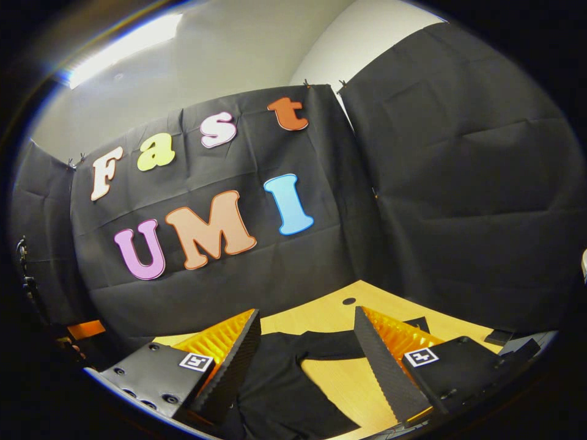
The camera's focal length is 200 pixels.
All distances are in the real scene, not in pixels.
Going straight from point x=218, y=318 to point x=403, y=295 covers 105.0 centimeters.
The estimated depth of point x=232, y=223 from the camera is 82.9 centimeters.
The Euclidean distance from point x=426, y=157 to point x=232, y=223 measures 90.0 centimeters.
The distance from the camera to point x=337, y=329 comes out to 52.7 centimeters.
Point x=403, y=295 appears at a camera distance of 101.4 centimeters.
